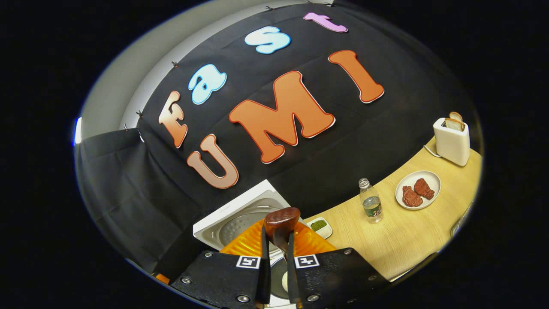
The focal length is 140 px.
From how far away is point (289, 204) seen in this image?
0.65 metres

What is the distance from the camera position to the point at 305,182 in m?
0.59

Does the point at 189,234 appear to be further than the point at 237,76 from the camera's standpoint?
Yes

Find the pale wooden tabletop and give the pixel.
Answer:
(411, 240)

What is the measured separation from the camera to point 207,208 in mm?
793

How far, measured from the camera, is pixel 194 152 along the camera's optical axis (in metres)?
0.66

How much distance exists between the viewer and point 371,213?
1.034 ft

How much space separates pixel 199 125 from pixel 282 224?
67.4cm

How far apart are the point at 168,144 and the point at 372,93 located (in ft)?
3.81

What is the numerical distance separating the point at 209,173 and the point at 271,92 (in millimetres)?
567

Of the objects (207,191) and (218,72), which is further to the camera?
(207,191)

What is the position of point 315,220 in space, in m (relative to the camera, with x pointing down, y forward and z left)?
(0.331, 0.557, -0.185)

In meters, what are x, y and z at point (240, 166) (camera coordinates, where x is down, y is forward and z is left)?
(0.045, 0.624, 0.167)

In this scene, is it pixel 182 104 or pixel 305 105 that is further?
pixel 182 104

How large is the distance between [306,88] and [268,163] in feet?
1.27

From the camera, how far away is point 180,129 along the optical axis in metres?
0.62

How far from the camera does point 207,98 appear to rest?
0.54m

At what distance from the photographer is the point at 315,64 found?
1.345ft
